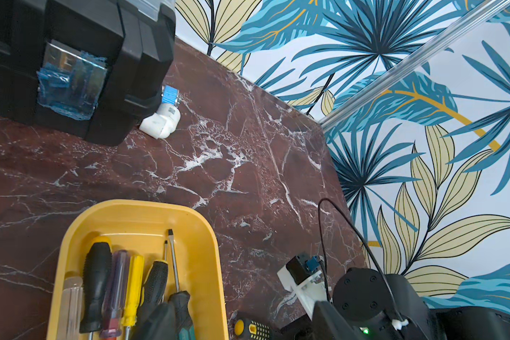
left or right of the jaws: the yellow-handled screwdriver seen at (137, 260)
left
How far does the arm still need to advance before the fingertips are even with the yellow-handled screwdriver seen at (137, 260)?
0.149 m
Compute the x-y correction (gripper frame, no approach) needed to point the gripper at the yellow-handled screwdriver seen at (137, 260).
0.124 m to the left, 0.124 m down
